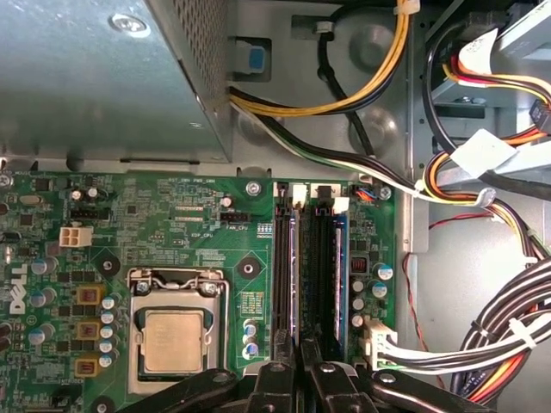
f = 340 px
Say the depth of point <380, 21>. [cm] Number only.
20.4
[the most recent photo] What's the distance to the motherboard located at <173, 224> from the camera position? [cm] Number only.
18.4
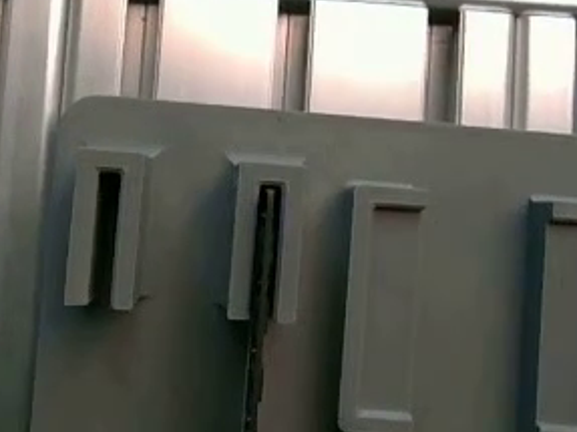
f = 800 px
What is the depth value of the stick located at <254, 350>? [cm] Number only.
17.9
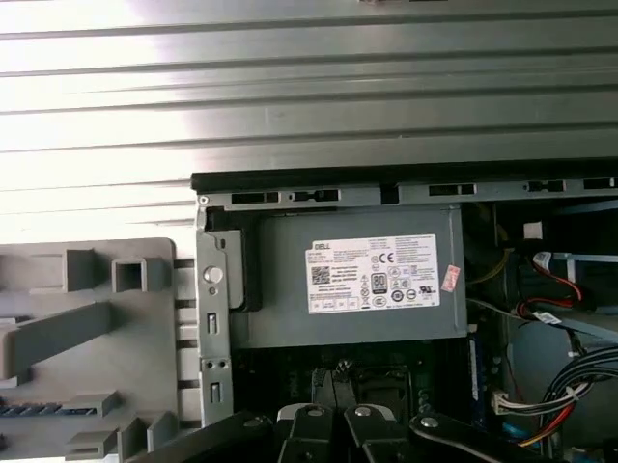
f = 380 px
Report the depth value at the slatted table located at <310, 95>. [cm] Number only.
38.6
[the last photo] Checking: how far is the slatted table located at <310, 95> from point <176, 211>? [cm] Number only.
17.8
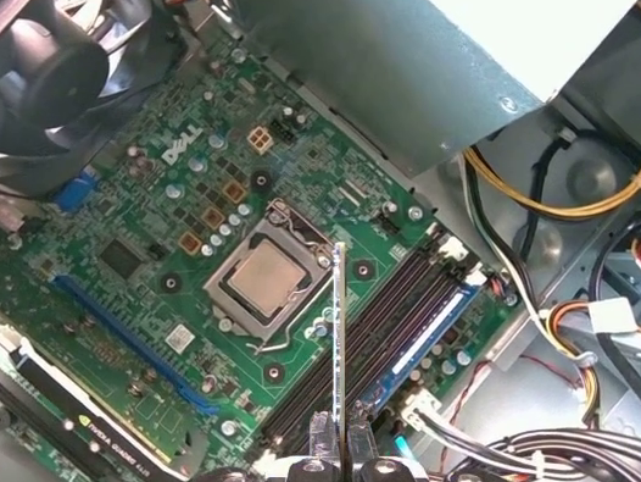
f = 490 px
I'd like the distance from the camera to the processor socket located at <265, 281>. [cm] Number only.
26.2
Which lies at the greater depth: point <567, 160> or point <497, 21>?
point <567, 160>
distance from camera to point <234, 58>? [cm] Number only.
26.8
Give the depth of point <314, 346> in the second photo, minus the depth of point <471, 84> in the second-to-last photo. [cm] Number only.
-18.4
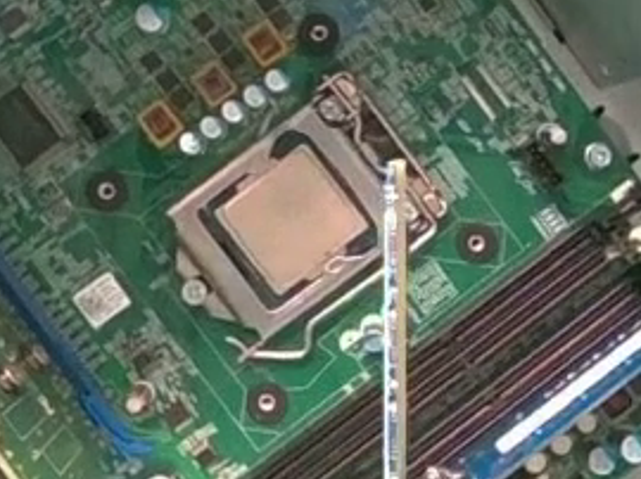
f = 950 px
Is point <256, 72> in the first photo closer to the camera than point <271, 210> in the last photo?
yep
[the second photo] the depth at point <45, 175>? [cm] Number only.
19.7
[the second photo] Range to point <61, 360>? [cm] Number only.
19.7
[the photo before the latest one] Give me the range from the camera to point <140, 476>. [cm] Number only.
19.4
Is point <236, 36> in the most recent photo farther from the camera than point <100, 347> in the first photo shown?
yep
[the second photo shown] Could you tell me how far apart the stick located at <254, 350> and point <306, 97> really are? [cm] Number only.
6.7
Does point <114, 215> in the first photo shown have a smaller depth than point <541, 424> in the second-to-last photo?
yep
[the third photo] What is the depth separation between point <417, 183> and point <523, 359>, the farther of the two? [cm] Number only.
15.3
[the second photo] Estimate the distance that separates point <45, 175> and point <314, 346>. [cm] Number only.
8.0
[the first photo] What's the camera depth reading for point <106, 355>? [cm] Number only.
17.4
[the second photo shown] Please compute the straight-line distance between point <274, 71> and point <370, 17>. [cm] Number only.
2.9
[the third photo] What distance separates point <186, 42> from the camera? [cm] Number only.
38.5
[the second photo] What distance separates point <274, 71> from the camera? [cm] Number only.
20.6
